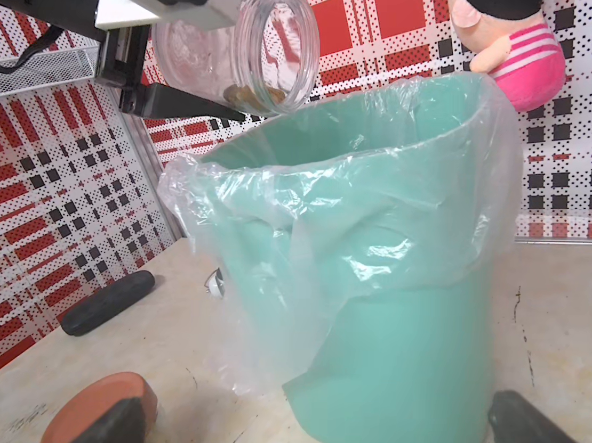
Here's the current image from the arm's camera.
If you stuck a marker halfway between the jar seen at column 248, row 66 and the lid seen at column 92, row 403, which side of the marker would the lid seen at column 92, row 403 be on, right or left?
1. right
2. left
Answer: 2
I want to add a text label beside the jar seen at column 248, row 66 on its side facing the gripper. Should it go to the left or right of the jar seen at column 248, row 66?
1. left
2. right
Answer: 2
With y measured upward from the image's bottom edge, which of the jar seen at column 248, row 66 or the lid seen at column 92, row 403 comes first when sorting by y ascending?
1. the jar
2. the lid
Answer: 2
